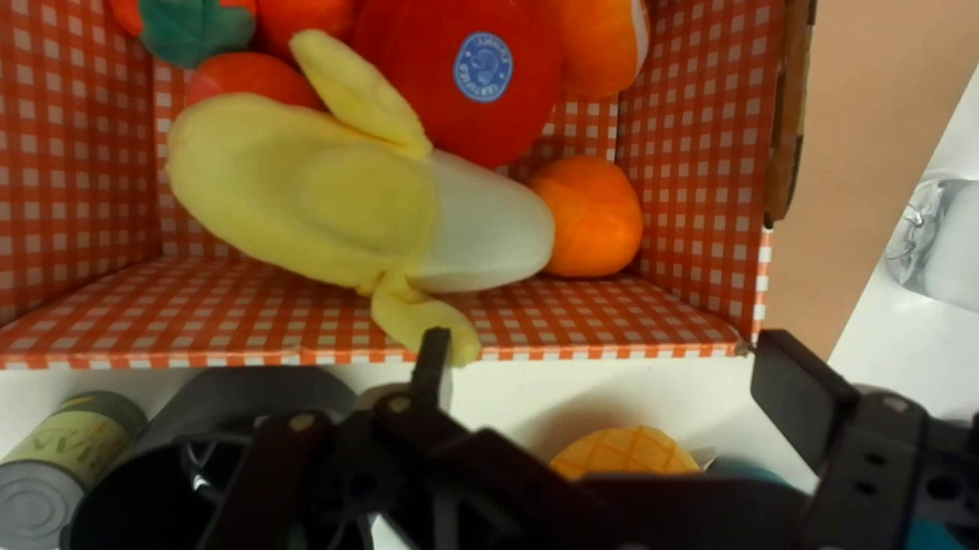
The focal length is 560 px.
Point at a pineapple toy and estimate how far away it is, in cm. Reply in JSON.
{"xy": [627, 451], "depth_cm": 29.7}
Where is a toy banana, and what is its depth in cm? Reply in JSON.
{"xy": [297, 182], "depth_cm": 14.7}
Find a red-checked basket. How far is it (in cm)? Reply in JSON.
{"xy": [688, 137], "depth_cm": 23.0}
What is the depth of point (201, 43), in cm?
20.5
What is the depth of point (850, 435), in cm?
9.8
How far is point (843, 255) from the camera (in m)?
0.325
